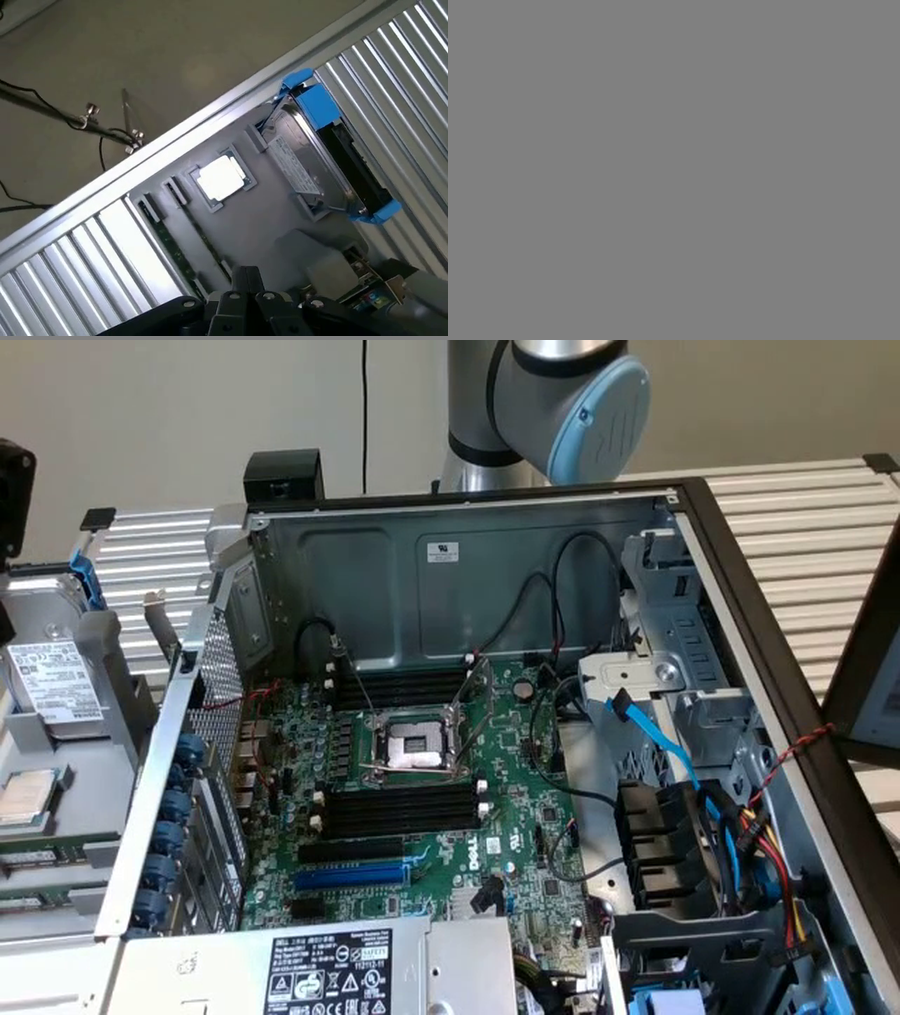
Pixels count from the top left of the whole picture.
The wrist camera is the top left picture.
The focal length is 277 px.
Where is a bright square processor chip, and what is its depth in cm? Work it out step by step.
Position in the image: (222, 176)
Opposite edges: (202, 190), (239, 166)
Span in pixels = sqrt((239 - 202)^2 + (190 - 166)^2) = 44 px
Actual span ≈ 5.1 cm
Distance from the camera = focal length * actual span / span in pixels = 277 * 5.1 / 44 = 32.1 cm
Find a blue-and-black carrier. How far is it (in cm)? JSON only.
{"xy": [335, 132], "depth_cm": 18.3}
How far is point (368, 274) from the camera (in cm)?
23.9
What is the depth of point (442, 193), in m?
0.34
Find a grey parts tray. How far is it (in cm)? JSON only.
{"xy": [260, 210], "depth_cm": 32.7}
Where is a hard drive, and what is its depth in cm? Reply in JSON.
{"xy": [302, 164], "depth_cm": 23.2}
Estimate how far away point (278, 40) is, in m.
1.22
